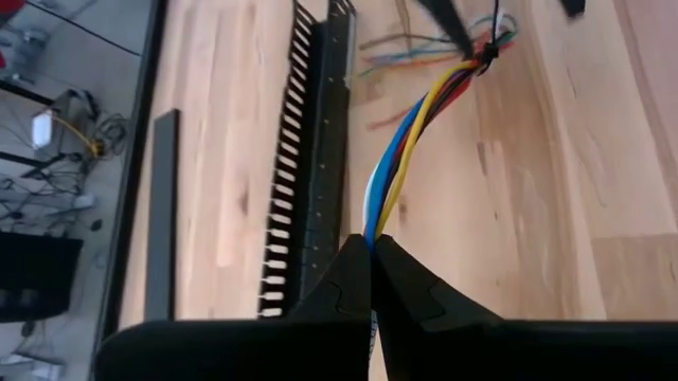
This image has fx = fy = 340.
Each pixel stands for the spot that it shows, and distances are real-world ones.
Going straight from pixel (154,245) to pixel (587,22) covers 0.512 m.
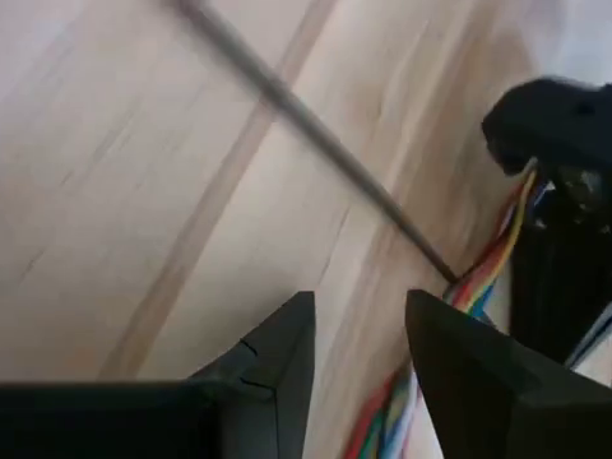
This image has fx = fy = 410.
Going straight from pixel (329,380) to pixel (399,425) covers 0.040 m.
